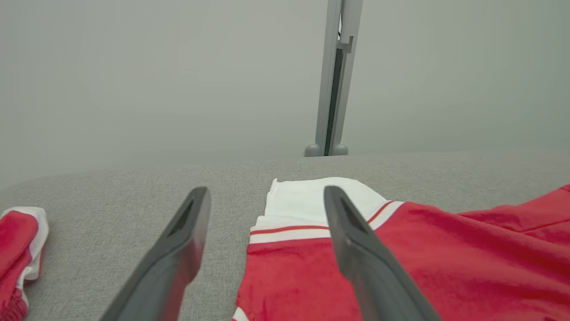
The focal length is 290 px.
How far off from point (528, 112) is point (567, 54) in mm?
163

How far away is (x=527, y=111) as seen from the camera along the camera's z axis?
0.802 metres

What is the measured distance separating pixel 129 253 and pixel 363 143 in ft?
2.177

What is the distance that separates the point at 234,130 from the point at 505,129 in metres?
0.756

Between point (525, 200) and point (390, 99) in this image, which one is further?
point (390, 99)

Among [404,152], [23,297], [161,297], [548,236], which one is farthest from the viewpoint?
[404,152]

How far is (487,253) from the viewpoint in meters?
0.232

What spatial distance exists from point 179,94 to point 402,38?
528mm

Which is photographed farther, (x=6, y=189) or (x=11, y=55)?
(x=11, y=55)

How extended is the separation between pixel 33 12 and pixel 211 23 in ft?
1.163

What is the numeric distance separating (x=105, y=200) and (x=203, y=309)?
20.2 cm

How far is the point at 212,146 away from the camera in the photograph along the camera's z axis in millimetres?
738

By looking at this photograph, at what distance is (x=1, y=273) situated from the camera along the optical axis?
182 millimetres

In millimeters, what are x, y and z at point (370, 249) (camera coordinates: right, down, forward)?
(23, 24, 77)

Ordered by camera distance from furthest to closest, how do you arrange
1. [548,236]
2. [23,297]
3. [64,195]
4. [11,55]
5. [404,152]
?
1. [404,152]
2. [11,55]
3. [64,195]
4. [548,236]
5. [23,297]

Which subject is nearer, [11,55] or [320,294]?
[320,294]

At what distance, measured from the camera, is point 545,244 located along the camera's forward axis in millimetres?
219

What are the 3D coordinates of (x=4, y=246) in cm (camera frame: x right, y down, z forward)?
(-22.8, 6.9, 21.2)

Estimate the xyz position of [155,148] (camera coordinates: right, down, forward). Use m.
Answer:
(-0.329, -0.030, 0.718)

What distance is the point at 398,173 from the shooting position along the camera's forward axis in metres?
0.391

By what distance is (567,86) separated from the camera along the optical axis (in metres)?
0.778

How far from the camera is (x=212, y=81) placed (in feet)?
2.179

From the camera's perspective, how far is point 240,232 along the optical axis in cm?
27.1
